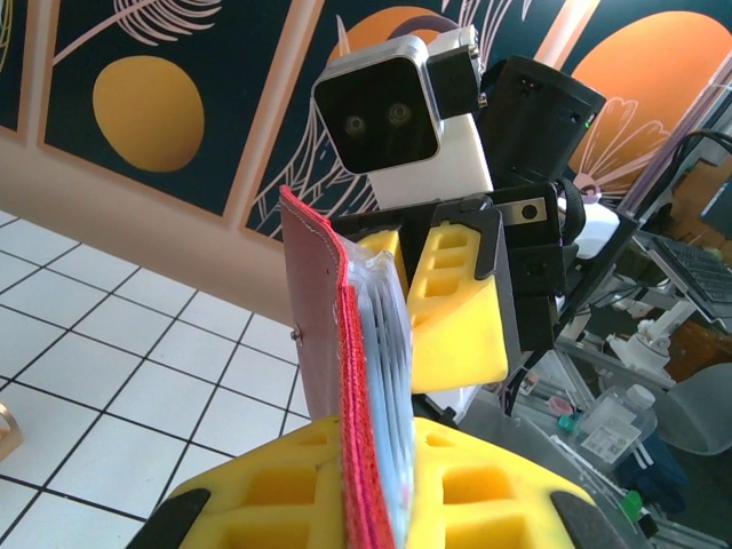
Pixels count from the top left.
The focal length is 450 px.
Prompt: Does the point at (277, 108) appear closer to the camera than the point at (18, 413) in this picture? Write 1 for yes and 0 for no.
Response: 0

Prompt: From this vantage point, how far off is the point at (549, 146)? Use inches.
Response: 9.3 inches

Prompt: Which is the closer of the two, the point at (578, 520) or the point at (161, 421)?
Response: the point at (578, 520)

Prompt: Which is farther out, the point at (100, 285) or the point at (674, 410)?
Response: the point at (674, 410)

